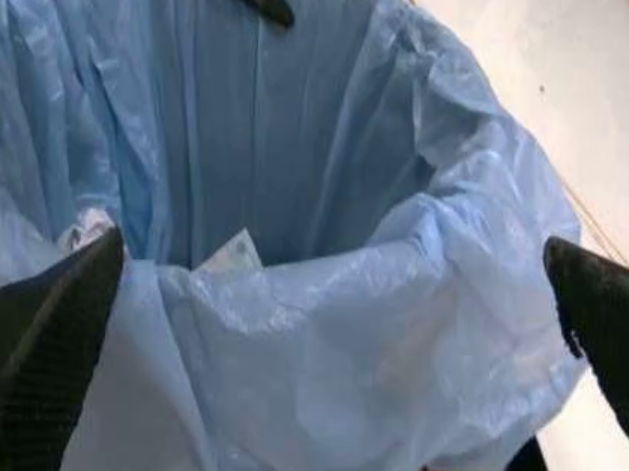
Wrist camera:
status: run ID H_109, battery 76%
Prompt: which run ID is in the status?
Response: Run ID H_109

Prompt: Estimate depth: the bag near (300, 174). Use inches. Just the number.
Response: 13.1

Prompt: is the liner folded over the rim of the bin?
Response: Yes, the liner is folded over the rim.

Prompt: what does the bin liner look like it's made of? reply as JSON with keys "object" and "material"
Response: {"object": "bin liner", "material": "thin plastic"}

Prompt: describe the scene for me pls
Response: The view looks down into a bin lined with a thin blue plastic bag, with a bit of whitish litter visible inside. Dark gripper fingers show at the left and right edges. The floor around the bin is pale.

